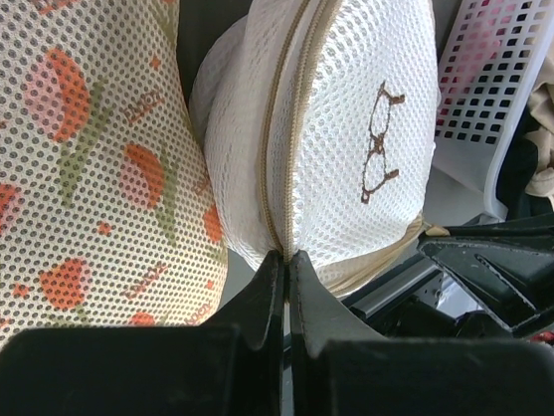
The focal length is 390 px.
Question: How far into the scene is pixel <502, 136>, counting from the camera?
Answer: 0.30 m

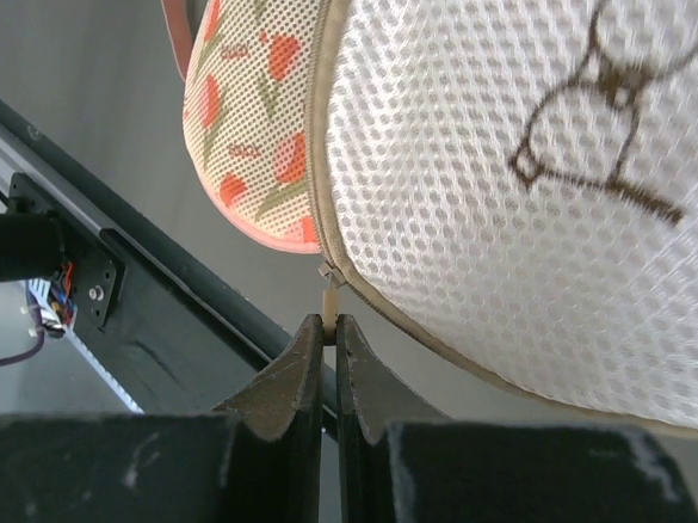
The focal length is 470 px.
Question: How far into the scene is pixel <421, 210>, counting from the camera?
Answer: 0.14 m

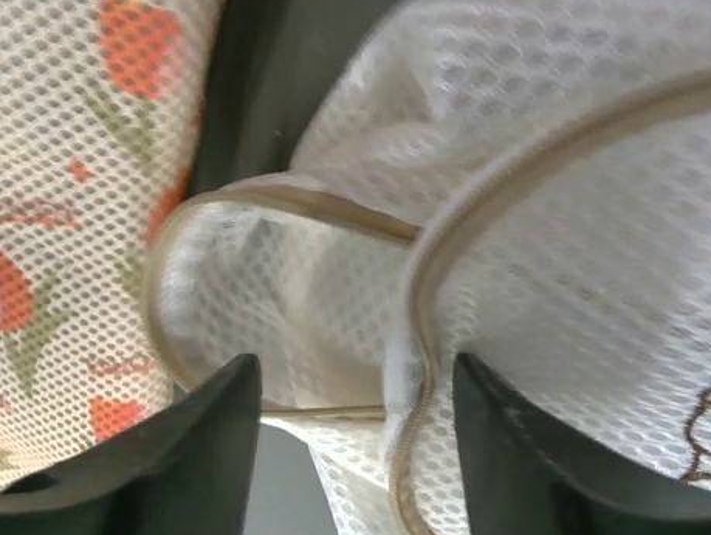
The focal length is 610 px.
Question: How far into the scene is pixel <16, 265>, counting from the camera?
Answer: 0.16 m

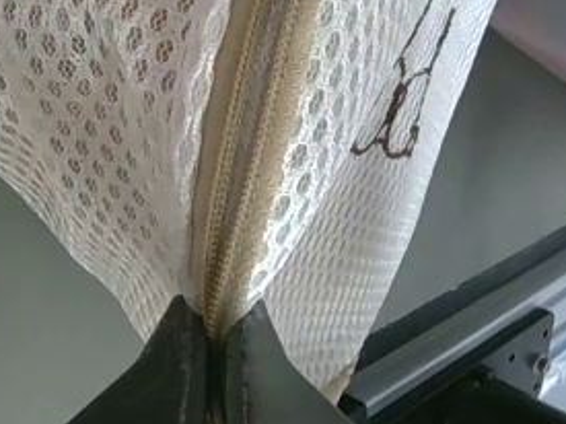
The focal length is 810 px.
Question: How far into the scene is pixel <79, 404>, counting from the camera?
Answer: 0.27 m

